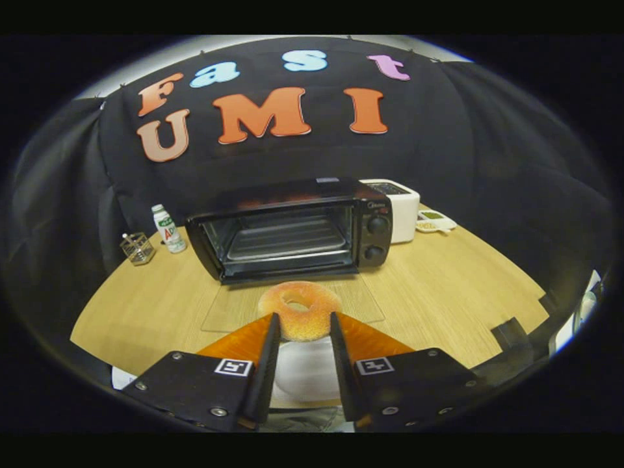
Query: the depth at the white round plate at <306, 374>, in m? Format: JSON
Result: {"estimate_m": 0.203}
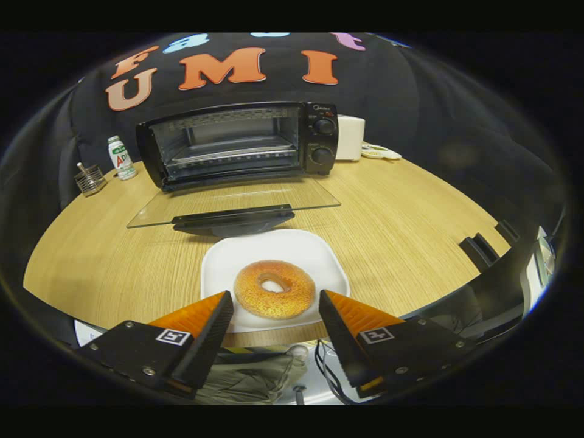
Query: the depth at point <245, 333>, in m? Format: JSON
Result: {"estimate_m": 0.127}
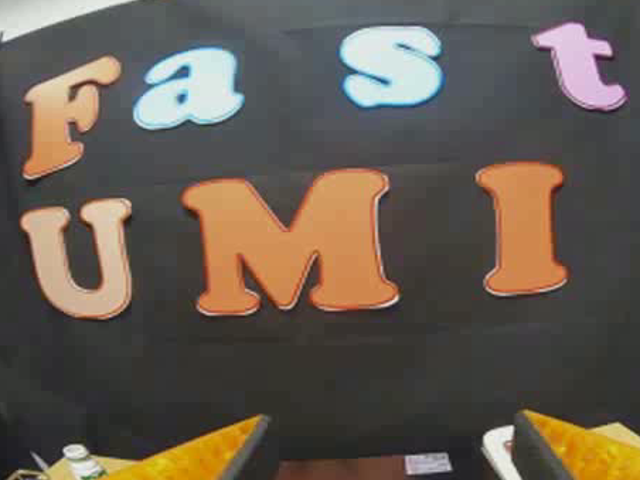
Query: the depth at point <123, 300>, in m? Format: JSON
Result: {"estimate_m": 0.928}
